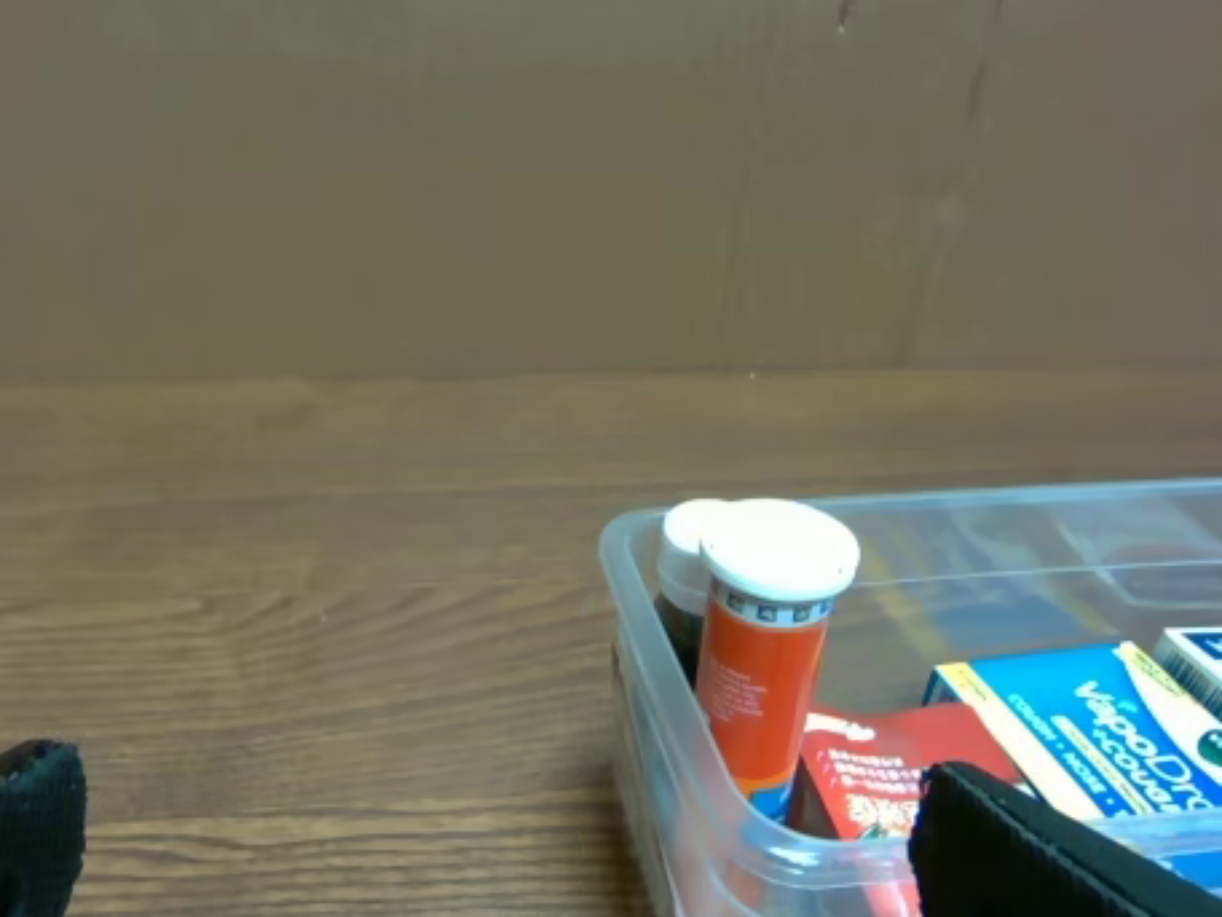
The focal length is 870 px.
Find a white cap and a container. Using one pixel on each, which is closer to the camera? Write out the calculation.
White cap: at (781, 551), depth ≈ 19.1 cm
Container: at (1008, 572), depth ≈ 30.4 cm
Depths: 19.1 < 30.4
Answer: white cap
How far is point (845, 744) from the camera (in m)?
0.270
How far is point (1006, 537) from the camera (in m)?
0.296
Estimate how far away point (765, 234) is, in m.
0.582
